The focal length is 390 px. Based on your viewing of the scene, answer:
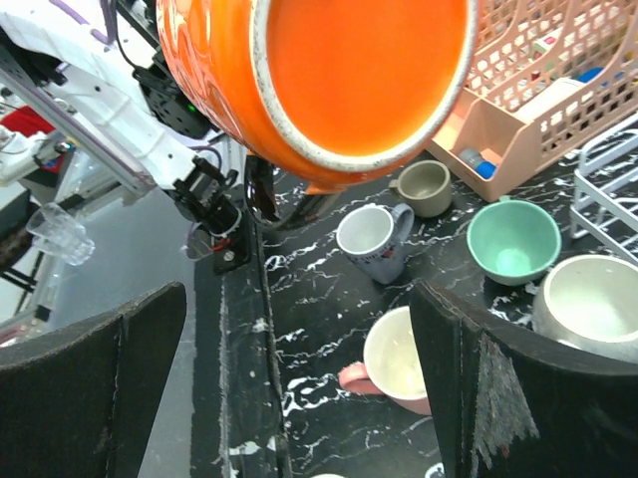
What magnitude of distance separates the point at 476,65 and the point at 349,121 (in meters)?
0.544

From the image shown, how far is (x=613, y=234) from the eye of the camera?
0.416 metres

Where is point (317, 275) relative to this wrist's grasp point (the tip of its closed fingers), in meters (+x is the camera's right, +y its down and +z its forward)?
(0.005, 0.030, 0.409)

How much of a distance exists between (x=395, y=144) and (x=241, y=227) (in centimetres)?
58.6

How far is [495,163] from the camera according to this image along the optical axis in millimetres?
528

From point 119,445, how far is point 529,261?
1.433 ft

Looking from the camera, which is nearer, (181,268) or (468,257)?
(468,257)

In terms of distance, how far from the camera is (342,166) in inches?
4.46

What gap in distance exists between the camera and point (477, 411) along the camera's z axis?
0.091 m

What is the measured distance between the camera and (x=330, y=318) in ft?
1.669

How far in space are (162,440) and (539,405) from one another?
0.559 meters

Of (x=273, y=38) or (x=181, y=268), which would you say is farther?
(x=181, y=268)

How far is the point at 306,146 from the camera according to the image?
0.105 meters

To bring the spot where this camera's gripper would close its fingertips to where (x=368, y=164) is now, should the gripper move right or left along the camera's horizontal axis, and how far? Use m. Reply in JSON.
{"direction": "right", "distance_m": 0.023}

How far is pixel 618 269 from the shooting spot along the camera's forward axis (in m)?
0.320

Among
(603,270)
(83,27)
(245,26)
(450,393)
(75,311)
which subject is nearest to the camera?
(245,26)

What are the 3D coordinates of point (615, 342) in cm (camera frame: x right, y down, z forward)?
(21.9, 7.4, 28.7)

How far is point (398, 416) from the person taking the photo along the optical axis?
40.5 cm

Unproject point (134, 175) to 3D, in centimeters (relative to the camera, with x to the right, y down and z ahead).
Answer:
(-44.0, -15.9, 92.5)

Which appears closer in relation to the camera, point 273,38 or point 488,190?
point 273,38

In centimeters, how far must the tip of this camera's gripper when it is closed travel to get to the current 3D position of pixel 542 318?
27.6

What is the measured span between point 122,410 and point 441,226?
1.550 ft

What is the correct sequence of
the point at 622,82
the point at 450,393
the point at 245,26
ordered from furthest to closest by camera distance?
the point at 622,82
the point at 450,393
the point at 245,26

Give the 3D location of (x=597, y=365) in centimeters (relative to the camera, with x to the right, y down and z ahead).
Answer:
(4.4, 1.9, 6.1)

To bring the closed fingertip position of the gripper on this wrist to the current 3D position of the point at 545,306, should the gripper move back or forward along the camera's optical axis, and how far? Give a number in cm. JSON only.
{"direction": "forward", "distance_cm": 17.4}

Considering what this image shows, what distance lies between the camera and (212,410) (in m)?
0.505

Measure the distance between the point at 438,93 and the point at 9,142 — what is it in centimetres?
162.9
